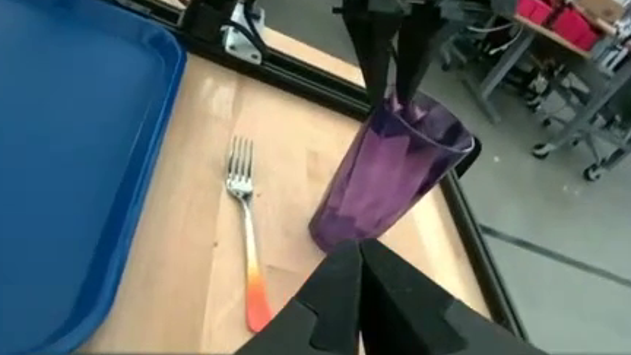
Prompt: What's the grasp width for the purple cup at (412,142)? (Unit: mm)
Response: 71 mm

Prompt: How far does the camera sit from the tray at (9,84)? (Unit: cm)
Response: 40.3 cm

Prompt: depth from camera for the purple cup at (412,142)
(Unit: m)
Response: 0.348 m

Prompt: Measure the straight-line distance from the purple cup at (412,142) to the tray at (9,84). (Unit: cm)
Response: 34.4 cm

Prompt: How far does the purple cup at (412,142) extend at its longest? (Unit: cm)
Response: 16.3 cm

